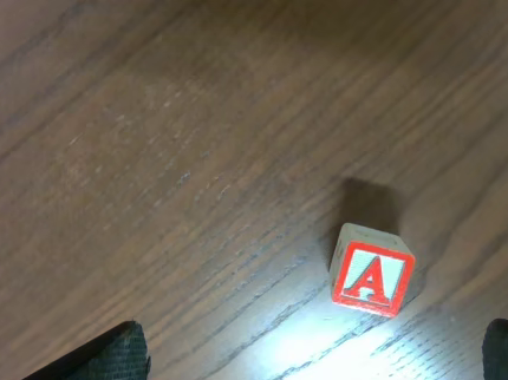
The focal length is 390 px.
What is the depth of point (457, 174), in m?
0.18
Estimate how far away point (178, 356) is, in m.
0.21
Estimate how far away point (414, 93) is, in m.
0.18
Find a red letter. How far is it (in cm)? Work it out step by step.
Location: (369, 281)
Edges: (361, 275), (389, 301)
Apparent size = √((389 − 361)² + (301 − 275)²) = 38 px
True size ≈ 1.7 cm
Depth = focal length × true size ÷ apparent size = 390 × 1.7 ÷ 38 = 17.4 cm
